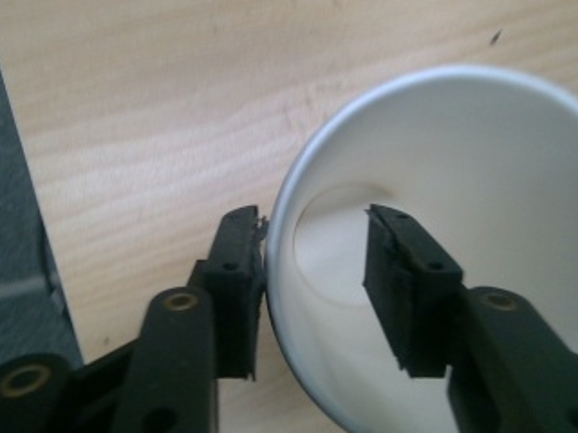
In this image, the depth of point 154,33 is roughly 19.3 cm.
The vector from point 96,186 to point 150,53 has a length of 7.2 cm.
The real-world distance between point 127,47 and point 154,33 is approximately 1.5 cm.
